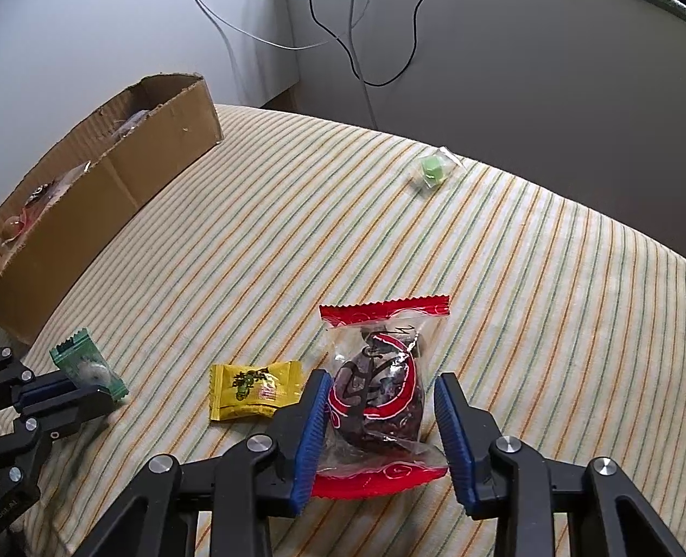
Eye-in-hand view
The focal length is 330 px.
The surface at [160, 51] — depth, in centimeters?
35.0
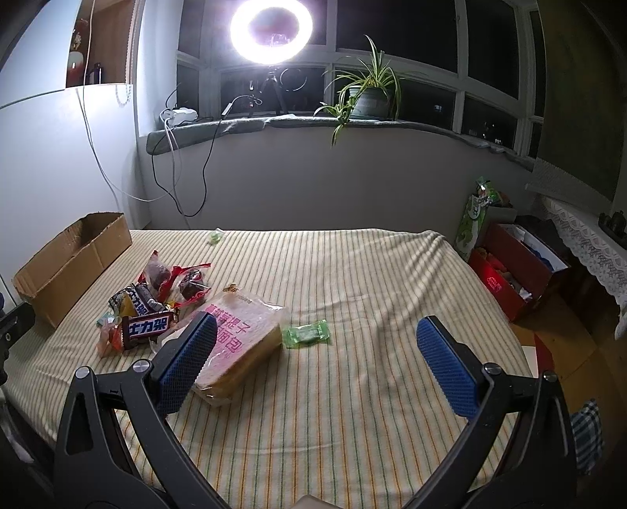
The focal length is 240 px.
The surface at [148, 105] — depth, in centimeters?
60.4
